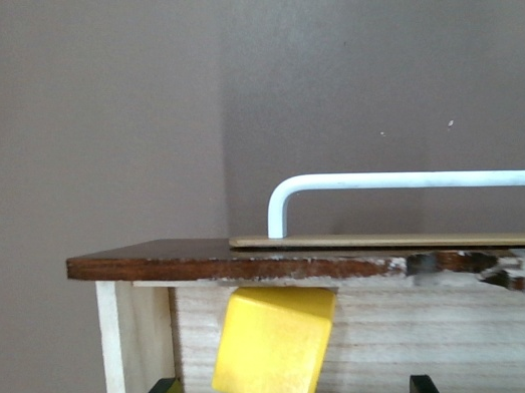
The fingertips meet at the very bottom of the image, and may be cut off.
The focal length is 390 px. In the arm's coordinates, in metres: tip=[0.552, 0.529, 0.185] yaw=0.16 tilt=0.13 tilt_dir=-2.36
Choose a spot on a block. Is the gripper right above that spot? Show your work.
Block: pixel (274, 346)
Spot straight below the gripper: (301, 366)
Gap right in the image ≈ -0.013 m
Gap up in the image ≈ 0.009 m
Image right, in the arm's axes = (cos(yaw), sin(yaw)) = (cos(0.16), sin(0.16)) = (0.987, 0.159)
Image up, in the arm's axes = (-sin(yaw), cos(yaw)) = (-0.159, 0.987)
Move = gap right × image right + gap up × image up = -0.013 × (0.987, 0.159) + 0.009 × (-0.159, 0.987) = (-0.014, 0.007) m
Target = tip + move = (0.552, 0.529) + (-0.014, 0.007) = (0.538, 0.536) m
Distance to move = √((-0.014)² + 0.007²) = 0.016 m
Lined up (within 0.02 m)? 0.016 < 0.02, so yes
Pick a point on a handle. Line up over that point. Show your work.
Handle: pixel (450, 181)
Spot straight below the gripper: (301, 366)
Gap right in the image ≈ 0.067 m
Gap up in the image ≈ 0.082 m
Image right, in the arm's axes = (cos(yaw), sin(yaw)) = (cos(0.16), sin(0.16)) = (0.987, 0.159)
Image up, in the arm's axes = (-sin(yaw), cos(yaw)) = (-0.159, 0.987)
Move = gap right × image right + gap up × image up = 0.067 × (0.987, 0.159) + 0.082 × (-0.159, 0.987) = (0.053, 0.092) m
Target = tip + move = (0.552, 0.529) + (0.053, 0.092) = (0.605, 0.621) m
Distance to move = √(0.053² + 0.092²) = 0.106 m
Lined up already (within 0.02 m)? 0.106 ≥ 0.02, so no
